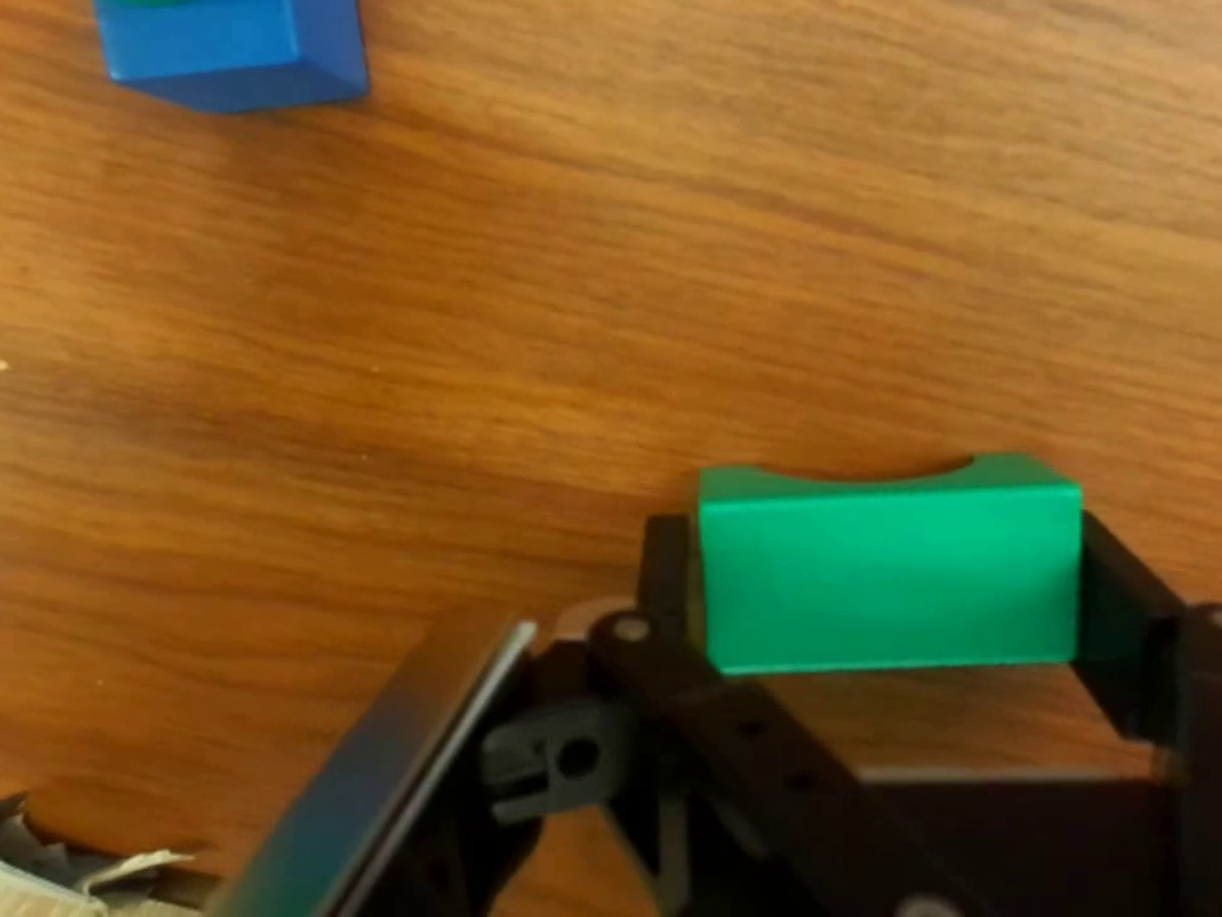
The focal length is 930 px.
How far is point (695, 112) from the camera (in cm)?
16.4
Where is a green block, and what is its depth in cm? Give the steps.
Position in the image: (892, 586)
Edges: (886, 480), (893, 669)
Apparent size = sqrt((893 - 886)^2 + (669 - 480)^2) = 189 px
True size ≈ 3.1 cm
Distance from the camera = focal length * true size / apparent size = 930 * 3.1 / 189 = 15.3 cm
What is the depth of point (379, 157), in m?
0.165
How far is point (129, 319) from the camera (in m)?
0.171
